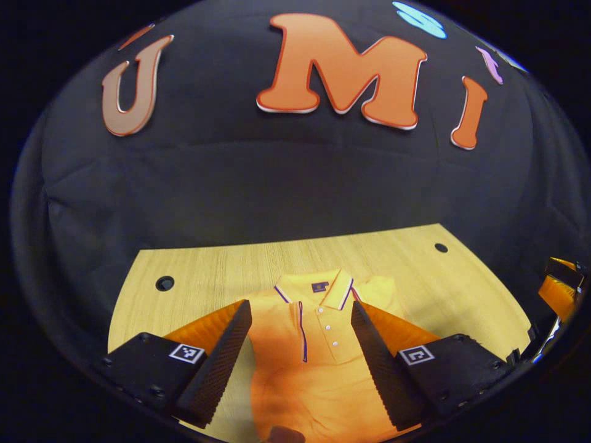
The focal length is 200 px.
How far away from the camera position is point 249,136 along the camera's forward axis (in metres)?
0.40

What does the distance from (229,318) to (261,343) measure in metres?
0.24

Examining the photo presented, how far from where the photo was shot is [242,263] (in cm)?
47.8

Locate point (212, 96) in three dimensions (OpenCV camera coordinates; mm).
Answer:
(-183, -307, 315)

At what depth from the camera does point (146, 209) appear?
480 mm

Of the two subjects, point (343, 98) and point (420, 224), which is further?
point (420, 224)

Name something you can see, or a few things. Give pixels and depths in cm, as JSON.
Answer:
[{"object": "shirt", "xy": [315, 350], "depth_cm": 27.6}, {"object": "table", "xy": [450, 289], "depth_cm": 37.8}]

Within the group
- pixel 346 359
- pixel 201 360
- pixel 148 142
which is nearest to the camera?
pixel 201 360

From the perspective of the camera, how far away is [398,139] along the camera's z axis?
0.42 m

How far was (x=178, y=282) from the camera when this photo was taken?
0.40m

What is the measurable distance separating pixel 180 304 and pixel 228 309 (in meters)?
0.33

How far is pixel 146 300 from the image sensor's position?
33.2 cm

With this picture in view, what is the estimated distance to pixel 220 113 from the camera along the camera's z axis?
34.6cm

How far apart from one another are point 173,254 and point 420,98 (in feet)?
2.75

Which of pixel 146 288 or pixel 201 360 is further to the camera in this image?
pixel 146 288

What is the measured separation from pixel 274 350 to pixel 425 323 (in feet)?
1.06

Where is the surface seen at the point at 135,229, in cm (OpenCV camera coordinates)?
(-55.1, 2.6, 51.4)

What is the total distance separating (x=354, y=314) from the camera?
0.14 meters
